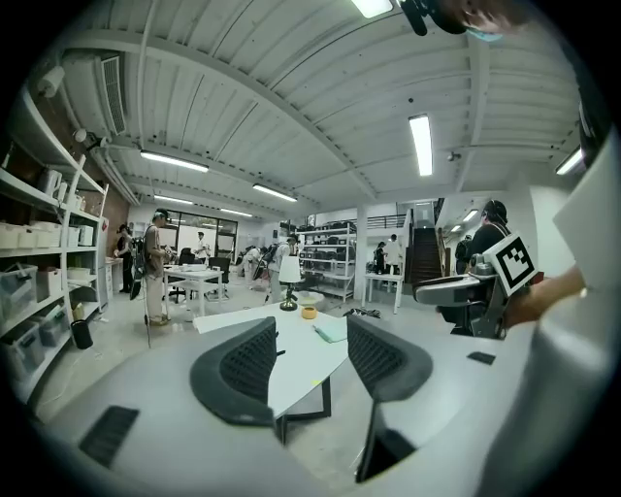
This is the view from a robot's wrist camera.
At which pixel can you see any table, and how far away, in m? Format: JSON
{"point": [302, 373], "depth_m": 0.4}
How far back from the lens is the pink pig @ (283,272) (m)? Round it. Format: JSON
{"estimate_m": null}
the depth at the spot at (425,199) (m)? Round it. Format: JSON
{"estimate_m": 2.7}
